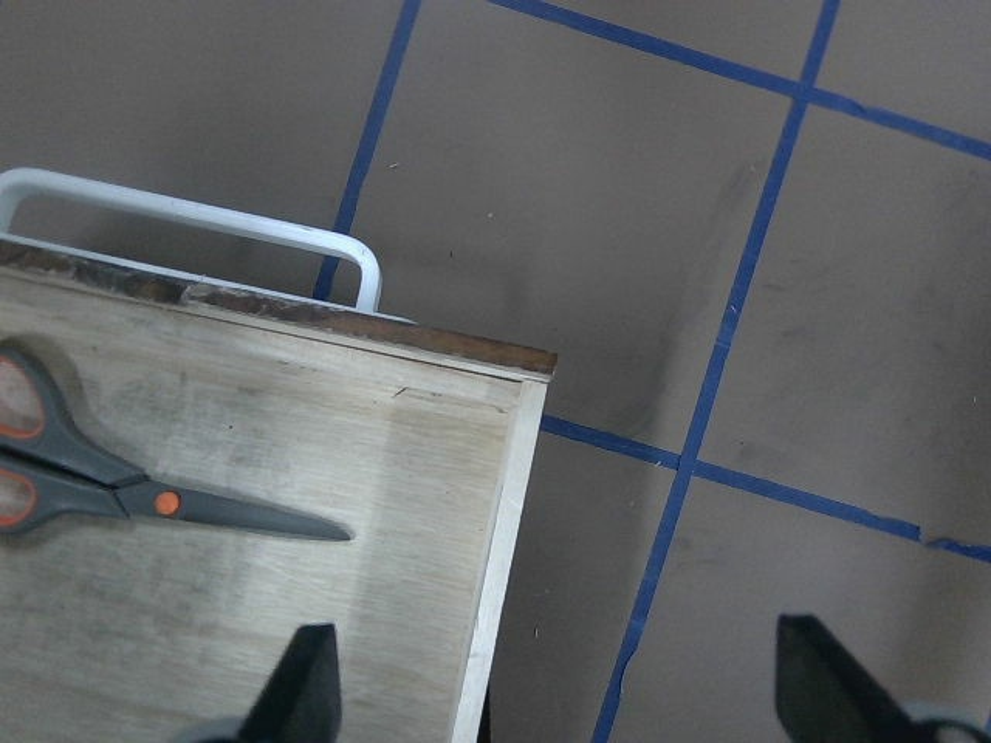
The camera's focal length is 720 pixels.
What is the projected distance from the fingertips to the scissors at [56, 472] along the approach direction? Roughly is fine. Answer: Roughly 15 centimeters.
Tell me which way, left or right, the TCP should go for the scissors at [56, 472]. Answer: left
